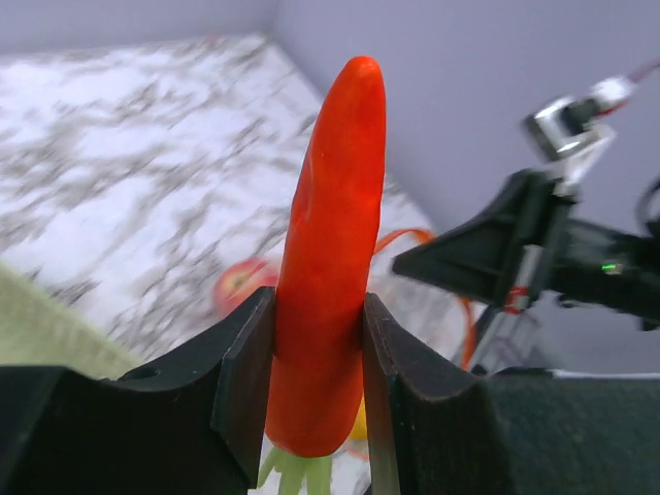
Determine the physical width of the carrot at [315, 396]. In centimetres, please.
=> I'd estimate 2.7 centimetres.
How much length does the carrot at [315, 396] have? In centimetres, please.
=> 13.1 centimetres.
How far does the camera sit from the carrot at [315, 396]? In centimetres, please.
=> Looks like 13.7 centimetres.
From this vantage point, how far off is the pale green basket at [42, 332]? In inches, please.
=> Somewhere near 15.3 inches.
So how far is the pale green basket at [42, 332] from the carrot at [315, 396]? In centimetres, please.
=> It's about 37.7 centimetres.
